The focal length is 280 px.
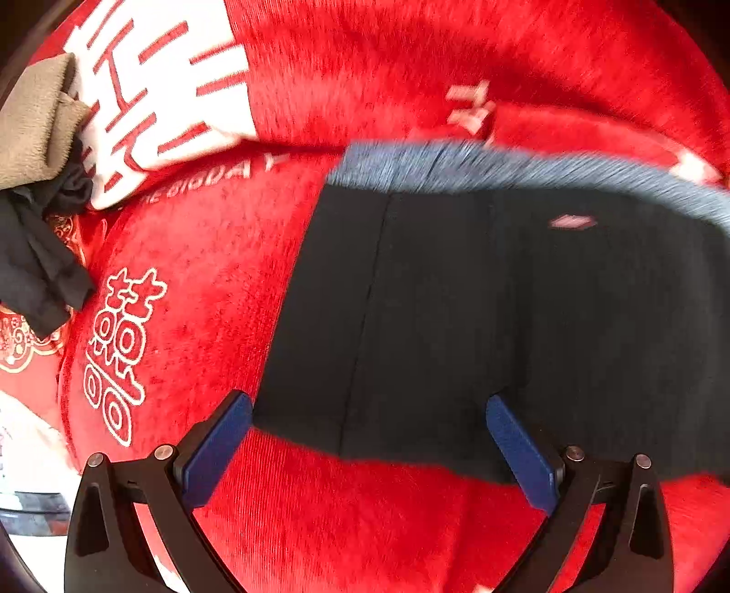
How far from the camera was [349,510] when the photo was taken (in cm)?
11.7

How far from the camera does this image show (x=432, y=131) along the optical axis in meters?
0.186

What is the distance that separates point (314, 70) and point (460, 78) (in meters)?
0.115

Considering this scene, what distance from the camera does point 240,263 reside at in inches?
7.29

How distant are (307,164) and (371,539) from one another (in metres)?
0.266

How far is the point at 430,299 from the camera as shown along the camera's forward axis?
5.32 inches

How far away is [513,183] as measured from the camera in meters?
0.146

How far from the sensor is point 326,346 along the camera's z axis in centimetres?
13.6

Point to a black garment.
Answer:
(41, 269)

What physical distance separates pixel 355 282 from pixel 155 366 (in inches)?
6.65

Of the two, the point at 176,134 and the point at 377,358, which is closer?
the point at 377,358

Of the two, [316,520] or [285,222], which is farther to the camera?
[285,222]

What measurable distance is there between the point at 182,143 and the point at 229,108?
62 millimetres

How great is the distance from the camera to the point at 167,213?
0.785ft

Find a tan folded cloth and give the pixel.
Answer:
(36, 118)

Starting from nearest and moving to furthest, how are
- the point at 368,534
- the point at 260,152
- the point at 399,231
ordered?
1. the point at 368,534
2. the point at 399,231
3. the point at 260,152

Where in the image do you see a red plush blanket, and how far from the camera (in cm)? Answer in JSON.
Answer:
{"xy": [205, 251], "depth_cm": 19.8}

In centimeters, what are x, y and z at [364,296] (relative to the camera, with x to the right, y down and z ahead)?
(-0.1, -0.6, 14.3)

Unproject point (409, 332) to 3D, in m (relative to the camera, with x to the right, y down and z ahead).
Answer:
(0.020, 0.011, 0.131)

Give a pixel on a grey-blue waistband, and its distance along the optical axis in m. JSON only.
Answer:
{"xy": [502, 166], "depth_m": 0.150}

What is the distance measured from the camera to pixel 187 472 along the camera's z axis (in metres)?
0.057
